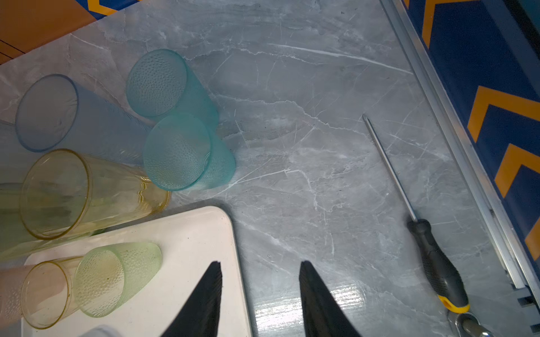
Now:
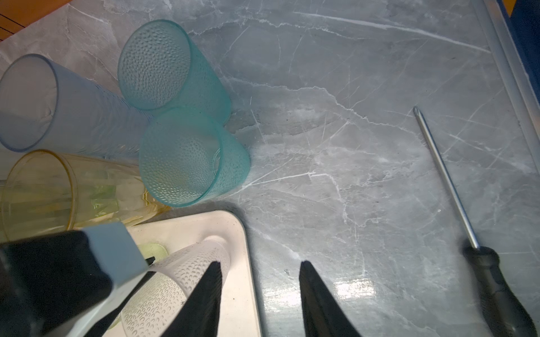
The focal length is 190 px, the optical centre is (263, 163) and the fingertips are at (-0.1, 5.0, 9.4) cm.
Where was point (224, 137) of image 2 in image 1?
[214, 136]
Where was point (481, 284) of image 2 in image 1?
[420, 249]
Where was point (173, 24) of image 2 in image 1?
[172, 52]
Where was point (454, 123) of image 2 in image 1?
[392, 126]
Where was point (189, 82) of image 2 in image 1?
[185, 95]
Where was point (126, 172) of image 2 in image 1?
[128, 172]
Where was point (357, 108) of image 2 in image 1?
[320, 116]
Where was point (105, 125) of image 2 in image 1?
[111, 132]
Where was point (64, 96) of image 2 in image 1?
[83, 107]
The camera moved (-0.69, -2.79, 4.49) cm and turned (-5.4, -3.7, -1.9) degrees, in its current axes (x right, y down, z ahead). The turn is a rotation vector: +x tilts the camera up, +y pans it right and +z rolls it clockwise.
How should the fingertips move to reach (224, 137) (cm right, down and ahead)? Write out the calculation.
Same point in image 1: (214, 136)
Lens distortion: small
With the camera's turn undone = (214, 136) rotated by (5.4, 3.7, 1.9) degrees = (227, 117)
Parallax in y = 117 - 137 = -20 px
Pixels from centre = 117 - 163 = -46 px
Depth = (focal length · move down - pixels from centre · move ahead) / parallax = (190 · (-2.79) - (-46) · 4.49) / (-20) = (-530.1 - (-206.54)) / (-20) = -323.56 / (-20) = 16.2 cm
Right of the camera ≈ -3.3 cm
Down from the camera ≈ -2.0 cm
Offset = (right, down, depth) - fingertips = (-3.3, -2.0, 16.2) - (-0.1, 5.0, 9.4) = (-3.2, -7.0, 6.8) cm
Between the fingers? no
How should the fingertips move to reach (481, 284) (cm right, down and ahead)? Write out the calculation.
Same point in image 1: (420, 249)
Lens distortion: small
With the camera's turn undone = (420, 249) rotated by (5.4, 3.7, 1.9) degrees = (432, 238)
Parallax in x = 432 - 481 = -49 px
Pixels from centre = 432 - 263 = 169 px
Depth = (focal length · move right - pixels from centre · move ahead) / parallax = (190 · (-0.69) - 169 · 4.49) / (-49) = (-131.1 - 758.81) / (-49) = -889.91 / (-49) = 18.2 cm
Right of the camera ≈ 20.9 cm
Down from the camera ≈ 11.0 cm
Offset = (right, down, depth) - fingertips = (20.9, 11.0, 18.2) - (-0.1, 5.0, 9.4) = (21.0, 6.0, 8.8) cm
Between the fingers? no
